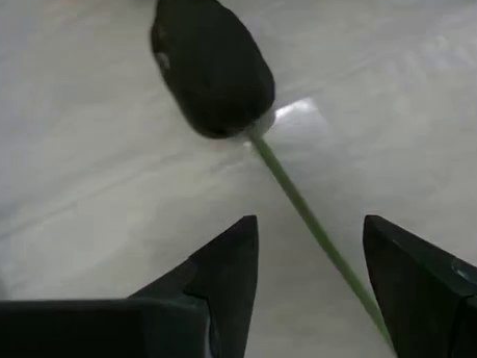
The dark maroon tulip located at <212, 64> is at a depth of 131 millimeters.
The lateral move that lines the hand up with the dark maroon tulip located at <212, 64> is 37 millimeters to the left.
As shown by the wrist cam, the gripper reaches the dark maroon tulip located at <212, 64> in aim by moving up.
